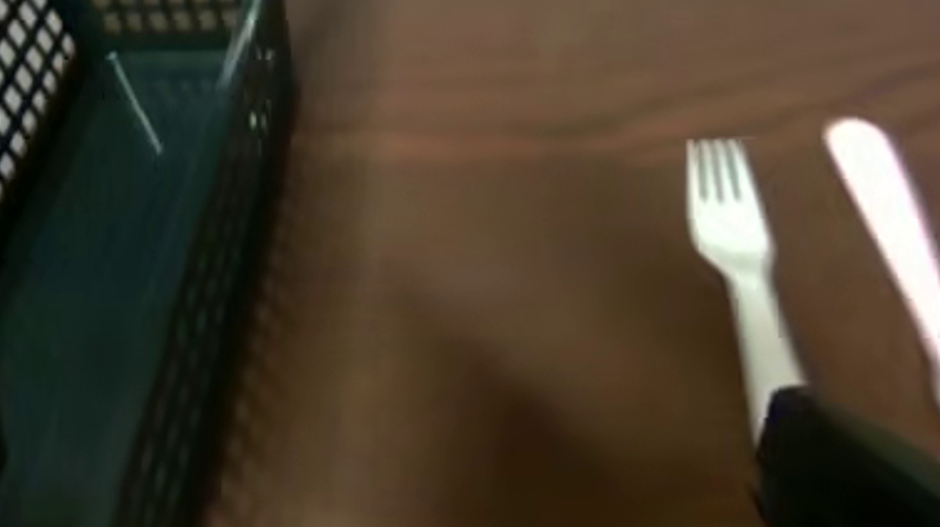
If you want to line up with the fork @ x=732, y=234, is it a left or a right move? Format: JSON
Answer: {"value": "right"}
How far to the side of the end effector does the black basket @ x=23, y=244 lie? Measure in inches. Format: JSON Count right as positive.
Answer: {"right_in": -5.6}
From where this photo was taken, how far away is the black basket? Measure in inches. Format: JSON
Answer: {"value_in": 12.8}
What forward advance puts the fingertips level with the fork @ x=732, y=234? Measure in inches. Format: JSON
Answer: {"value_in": 7.3}
